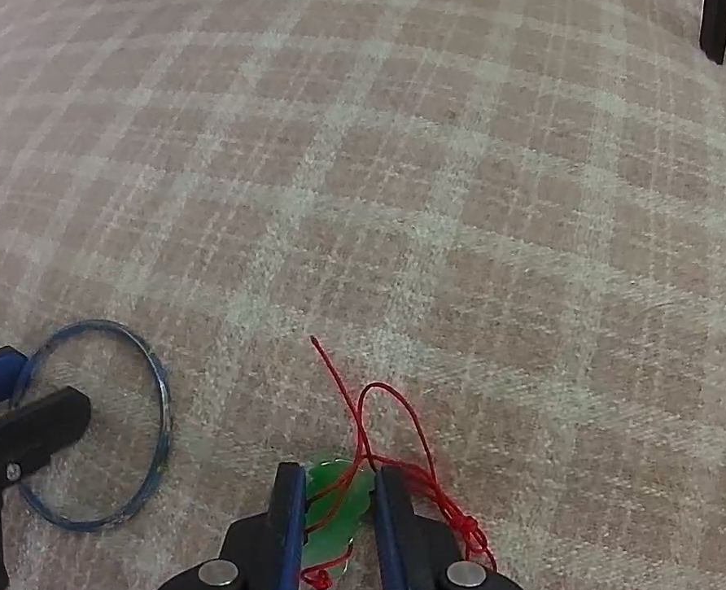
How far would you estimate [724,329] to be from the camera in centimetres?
12.6

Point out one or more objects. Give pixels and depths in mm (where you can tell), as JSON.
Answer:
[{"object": "green pendant", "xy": [340, 500], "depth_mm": 120}, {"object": "red cord", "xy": [384, 423]}]

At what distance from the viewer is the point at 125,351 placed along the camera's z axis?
145mm

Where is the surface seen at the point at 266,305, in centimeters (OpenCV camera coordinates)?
(-2.8, 0.3, 14.5)

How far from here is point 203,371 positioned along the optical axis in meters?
0.139

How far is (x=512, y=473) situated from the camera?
119 mm

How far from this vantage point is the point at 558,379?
5.00 inches

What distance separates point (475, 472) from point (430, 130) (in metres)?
0.112

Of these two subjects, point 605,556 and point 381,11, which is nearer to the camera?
point 605,556

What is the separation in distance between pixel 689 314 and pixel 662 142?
69 millimetres

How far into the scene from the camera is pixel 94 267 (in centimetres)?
16.0

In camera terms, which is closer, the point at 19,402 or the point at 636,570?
the point at 636,570

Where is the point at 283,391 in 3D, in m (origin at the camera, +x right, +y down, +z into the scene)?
(-0.022, 0.026, 0.134)

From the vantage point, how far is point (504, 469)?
11.9 cm

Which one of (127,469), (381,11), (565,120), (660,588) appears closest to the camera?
(660,588)

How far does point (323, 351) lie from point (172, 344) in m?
0.047

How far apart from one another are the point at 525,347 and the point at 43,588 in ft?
0.554

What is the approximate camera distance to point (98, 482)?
0.130 meters
